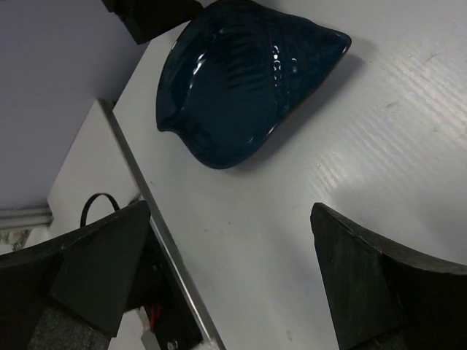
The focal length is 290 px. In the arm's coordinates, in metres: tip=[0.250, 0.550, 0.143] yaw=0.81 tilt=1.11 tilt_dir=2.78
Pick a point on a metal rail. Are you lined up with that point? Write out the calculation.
Metal rail: at (182, 275)
Spot straight below the gripper: (318, 205)
Offset right in the image ≈ -0.170 m
Offset up in the image ≈ -0.084 m
Image right, in the arm's axes = (cos(yaw), sin(yaw)) = (cos(0.81), sin(0.81)) = (0.689, 0.724)
Image up, in the arm's axes = (-sin(yaw), cos(yaw)) = (-0.724, 0.689)
Move = offset right × image right + offset up × image up = -0.170 × (0.689, 0.724) + (-0.084) × (-0.724, 0.689) = (-0.056, -0.181) m
Goal = tip + move = (0.250, 0.550) + (-0.056, -0.181) = (0.194, 0.369) m
Distance to move = √((-0.056)² + (-0.181)²) = 0.189 m
Lined up (within 0.02 m)? 0.189 ≥ 0.02, so no
